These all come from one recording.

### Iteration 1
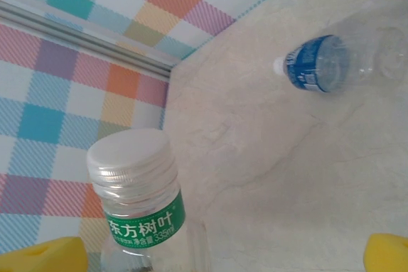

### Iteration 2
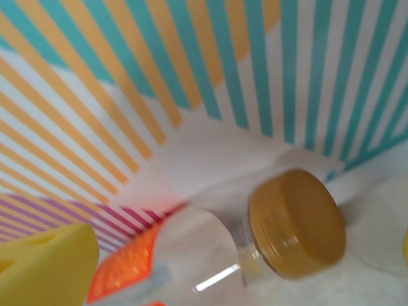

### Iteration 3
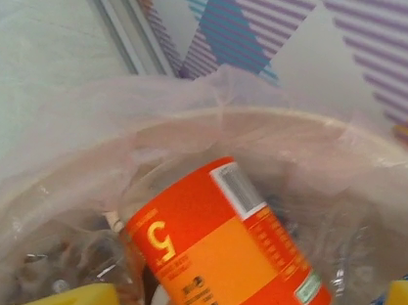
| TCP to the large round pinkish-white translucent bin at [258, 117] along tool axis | 73 millimeters |
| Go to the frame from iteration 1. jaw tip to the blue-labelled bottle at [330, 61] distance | 296 millimeters |
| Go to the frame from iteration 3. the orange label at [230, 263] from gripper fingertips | 52 millimeters |
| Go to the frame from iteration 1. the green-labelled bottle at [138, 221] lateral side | Left |
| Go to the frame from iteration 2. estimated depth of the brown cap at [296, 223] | 107 millimeters |
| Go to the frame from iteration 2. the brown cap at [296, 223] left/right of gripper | Right |
